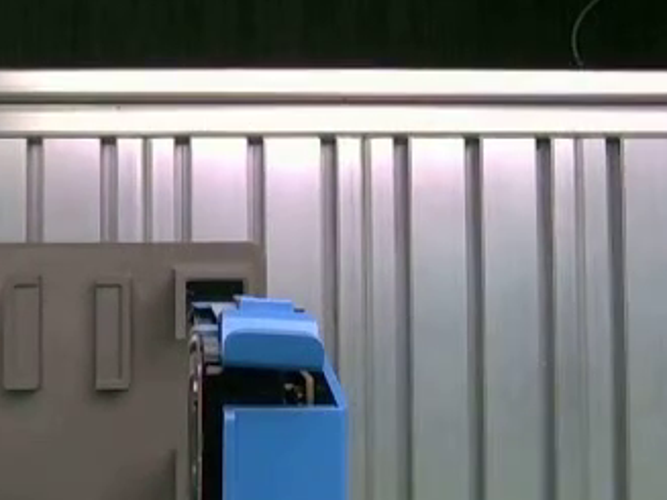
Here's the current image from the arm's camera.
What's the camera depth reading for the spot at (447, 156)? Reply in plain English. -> Approximately 456mm.
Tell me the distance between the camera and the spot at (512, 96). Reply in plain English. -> About 463mm from the camera.
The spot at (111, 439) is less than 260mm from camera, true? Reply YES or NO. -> NO
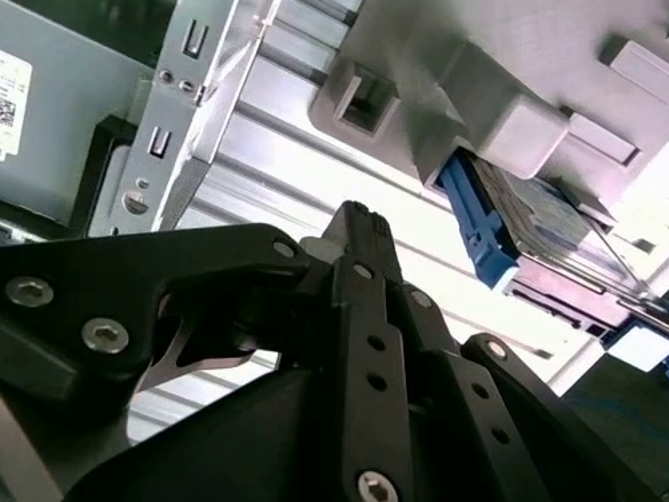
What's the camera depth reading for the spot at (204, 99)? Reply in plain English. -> Approximately 180mm.
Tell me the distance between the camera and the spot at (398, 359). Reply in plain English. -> About 93mm from the camera.
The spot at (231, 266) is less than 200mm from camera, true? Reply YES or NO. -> YES
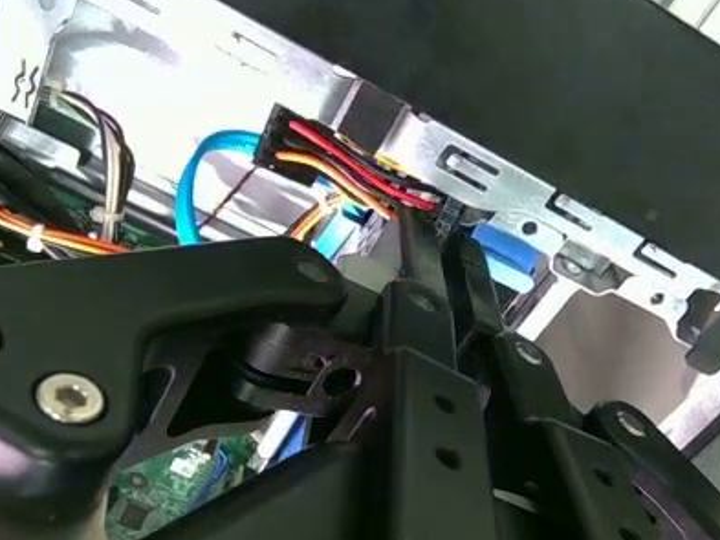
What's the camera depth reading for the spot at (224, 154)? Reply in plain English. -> Approximately 323mm.
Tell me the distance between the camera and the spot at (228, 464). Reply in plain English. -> About 378mm from the camera.
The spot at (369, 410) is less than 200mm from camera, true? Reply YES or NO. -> YES
